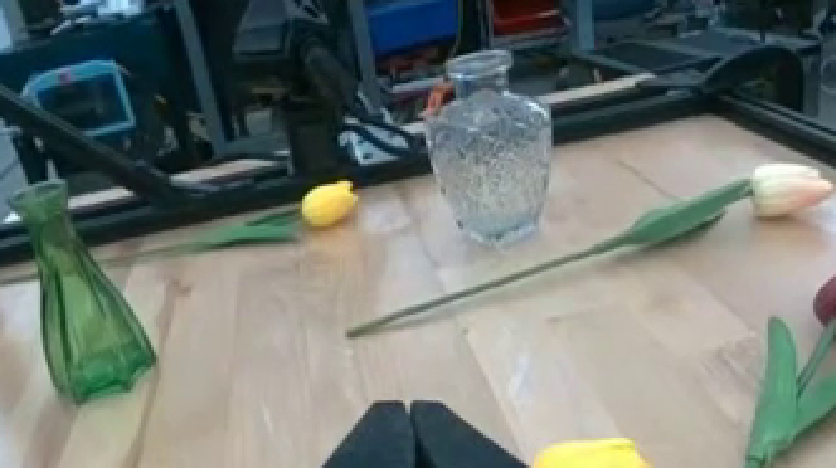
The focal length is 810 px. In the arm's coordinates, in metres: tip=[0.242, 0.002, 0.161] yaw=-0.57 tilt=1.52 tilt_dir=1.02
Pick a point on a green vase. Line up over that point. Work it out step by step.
Green vase: at (94, 340)
Where the gripper would land: below the image
Offset right in the image ≈ -0.192 m
Offset up in the image ≈ 0.347 m
Image right, in the arm's axes = (cos(yaw), sin(yaw)) = (cos(-0.57), sin(-0.57)) = (0.842, -0.540)
Image up, in the arm's axes = (-sin(yaw), cos(yaw)) = (0.540, 0.842)
Move = offset right × image right + offset up × image up = -0.192 × (0.842, -0.540) + 0.347 × (0.540, 0.842) = (0.026, 0.396) m
Goal = tip + move = (0.242, 0.002) + (0.026, 0.396) = (0.268, 0.398) m
Distance to move = √(0.026² + 0.396²) = 0.397 m
Lined up before moving (within 0.02 m)? 0.397 ≥ 0.02, so no
